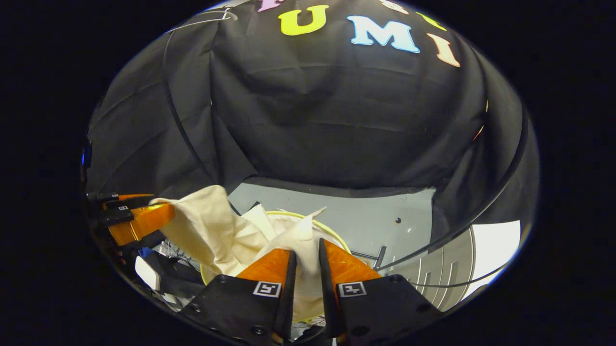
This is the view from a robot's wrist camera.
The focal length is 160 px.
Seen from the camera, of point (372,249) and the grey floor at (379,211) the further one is the grey floor at (379,211).
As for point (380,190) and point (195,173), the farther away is point (380,190).
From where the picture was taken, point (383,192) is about 1.000 m away.
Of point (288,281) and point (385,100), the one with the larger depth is point (385,100).
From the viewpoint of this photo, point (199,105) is 0.675 m away.
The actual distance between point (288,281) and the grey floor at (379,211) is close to 0.969 m.
